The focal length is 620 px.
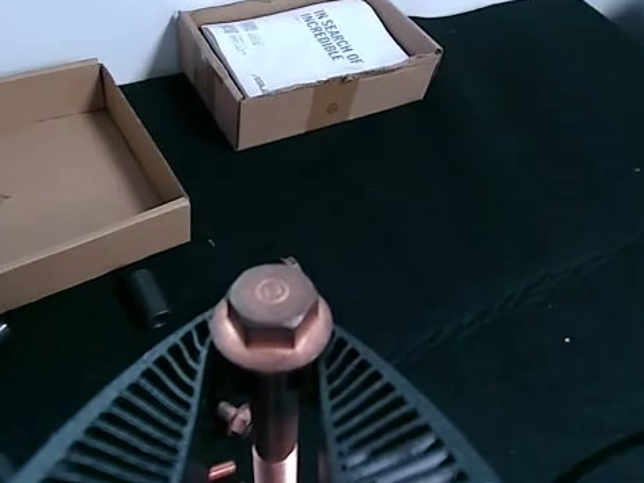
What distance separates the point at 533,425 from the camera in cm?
37.4

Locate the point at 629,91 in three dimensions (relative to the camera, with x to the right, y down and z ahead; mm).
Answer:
(299, -146, 609)

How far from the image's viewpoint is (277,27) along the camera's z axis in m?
0.52

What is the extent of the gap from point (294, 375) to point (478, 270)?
347 millimetres

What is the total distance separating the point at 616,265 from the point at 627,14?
1.767 feet

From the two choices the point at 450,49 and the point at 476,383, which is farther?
the point at 450,49

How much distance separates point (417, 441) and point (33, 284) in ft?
1.03

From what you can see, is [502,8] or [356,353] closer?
[356,353]

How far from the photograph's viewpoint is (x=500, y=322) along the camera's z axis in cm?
41.5

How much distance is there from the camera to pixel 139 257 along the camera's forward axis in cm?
38.6

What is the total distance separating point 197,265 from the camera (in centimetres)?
39.6

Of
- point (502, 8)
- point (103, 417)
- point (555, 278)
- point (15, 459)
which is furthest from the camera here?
point (502, 8)

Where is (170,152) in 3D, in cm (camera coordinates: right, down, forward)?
(-11.0, -6.5, 44.7)

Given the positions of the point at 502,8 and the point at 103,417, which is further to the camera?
the point at 502,8

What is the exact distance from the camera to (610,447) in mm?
376

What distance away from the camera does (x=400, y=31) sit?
0.54m

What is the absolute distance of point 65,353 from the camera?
344 mm

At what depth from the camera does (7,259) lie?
371 millimetres

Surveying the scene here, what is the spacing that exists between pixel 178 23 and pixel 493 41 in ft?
1.02

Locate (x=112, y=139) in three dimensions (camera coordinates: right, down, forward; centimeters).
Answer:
(-15.2, -7.5, 44.5)

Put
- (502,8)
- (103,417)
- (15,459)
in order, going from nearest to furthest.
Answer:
(103,417) → (15,459) → (502,8)

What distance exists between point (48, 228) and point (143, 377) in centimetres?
32.3

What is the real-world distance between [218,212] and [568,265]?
0.26 metres
